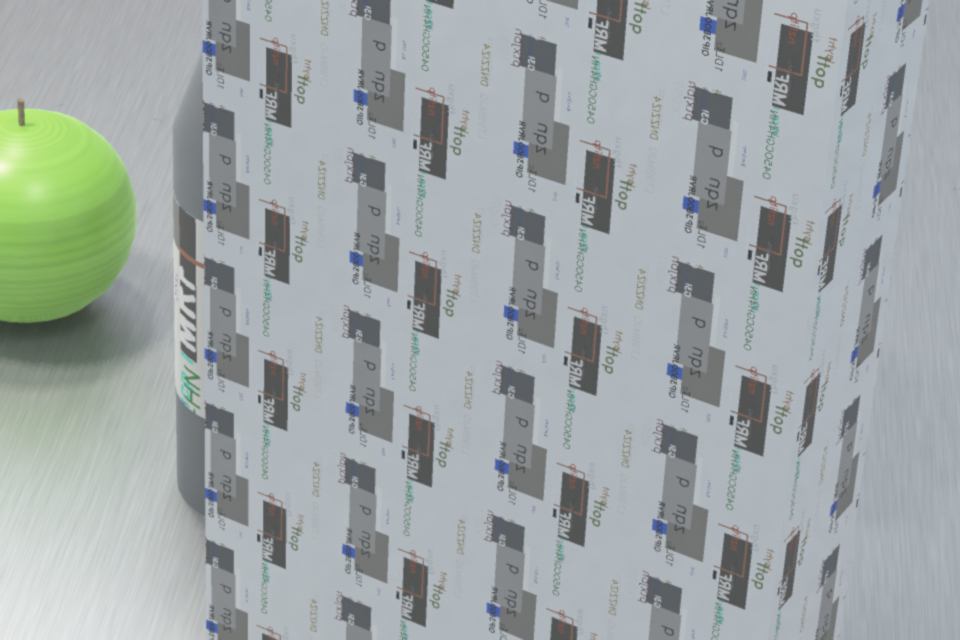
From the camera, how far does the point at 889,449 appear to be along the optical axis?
101.6 cm

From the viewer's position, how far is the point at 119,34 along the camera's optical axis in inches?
50.26

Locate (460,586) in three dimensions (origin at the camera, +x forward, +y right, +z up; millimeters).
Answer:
(830, -6, -78)

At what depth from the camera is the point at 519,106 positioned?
2.434 ft

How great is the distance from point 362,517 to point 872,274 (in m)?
0.178

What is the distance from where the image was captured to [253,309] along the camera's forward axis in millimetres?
826

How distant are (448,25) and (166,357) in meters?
0.335

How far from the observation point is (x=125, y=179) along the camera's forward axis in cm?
104.8

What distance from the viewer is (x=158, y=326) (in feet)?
3.493

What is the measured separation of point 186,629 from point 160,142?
0.334 metres

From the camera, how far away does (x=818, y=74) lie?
27.13 inches

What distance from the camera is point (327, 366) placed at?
2.691 ft

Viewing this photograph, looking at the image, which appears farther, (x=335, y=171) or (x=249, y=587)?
(x=249, y=587)

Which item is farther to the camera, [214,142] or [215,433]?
[215,433]

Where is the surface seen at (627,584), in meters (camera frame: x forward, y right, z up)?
(0.795, 0.042, -0.074)

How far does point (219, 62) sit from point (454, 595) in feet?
0.564

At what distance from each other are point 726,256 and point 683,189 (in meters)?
0.021

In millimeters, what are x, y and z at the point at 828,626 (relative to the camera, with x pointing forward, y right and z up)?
(822, 101, -89)

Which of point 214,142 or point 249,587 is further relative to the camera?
point 249,587

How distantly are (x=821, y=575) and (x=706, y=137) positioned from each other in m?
0.152

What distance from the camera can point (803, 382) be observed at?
0.735 m
